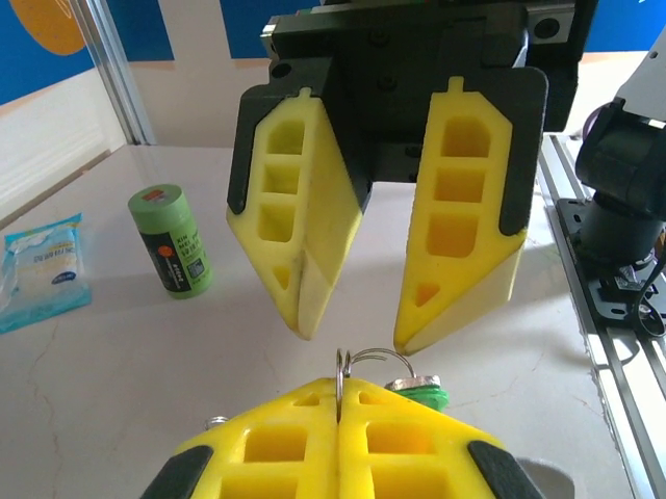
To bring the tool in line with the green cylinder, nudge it left.
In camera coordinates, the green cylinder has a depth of 375 millimetres.
